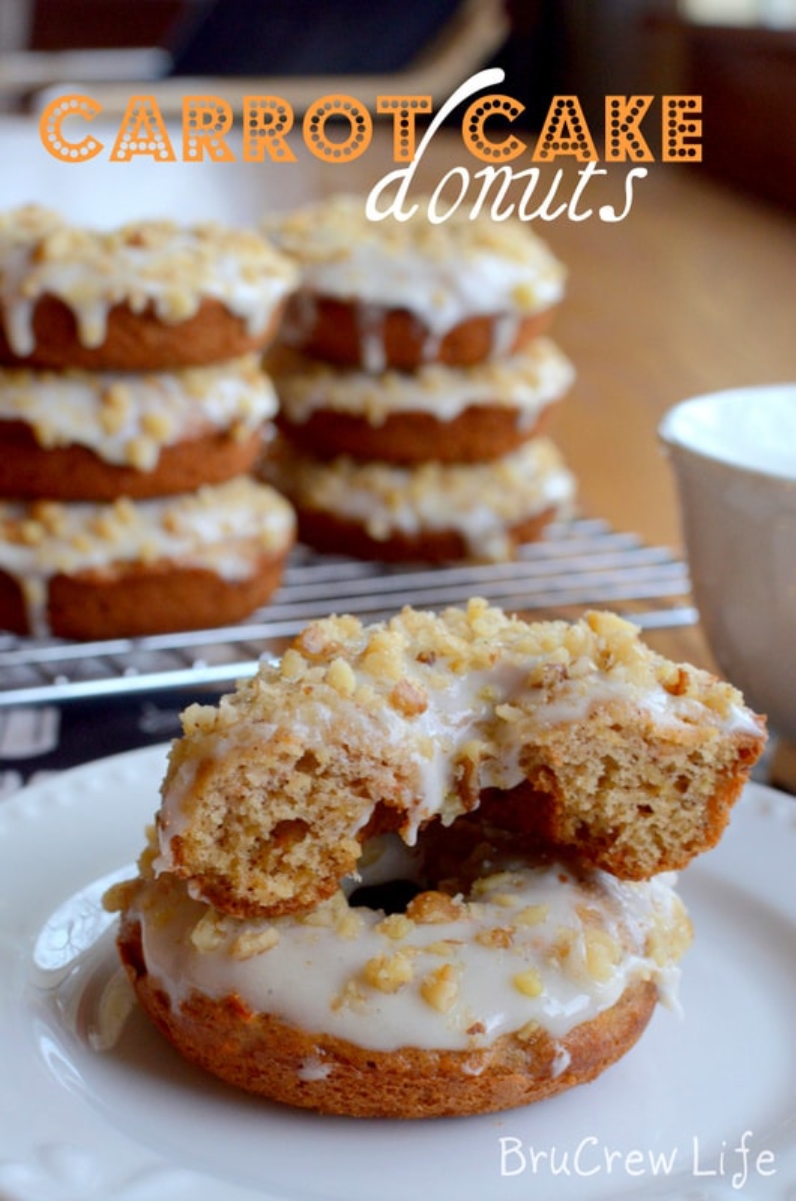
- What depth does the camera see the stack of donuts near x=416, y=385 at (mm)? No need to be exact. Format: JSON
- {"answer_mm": 595}
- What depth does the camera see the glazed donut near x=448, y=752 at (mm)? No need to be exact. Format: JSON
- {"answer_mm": 336}
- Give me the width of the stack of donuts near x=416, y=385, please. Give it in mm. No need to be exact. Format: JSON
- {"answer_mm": 86}
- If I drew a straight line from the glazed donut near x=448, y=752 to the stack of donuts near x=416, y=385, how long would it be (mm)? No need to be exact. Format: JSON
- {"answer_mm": 269}
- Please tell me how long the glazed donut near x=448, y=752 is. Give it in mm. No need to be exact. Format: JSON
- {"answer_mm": 84}
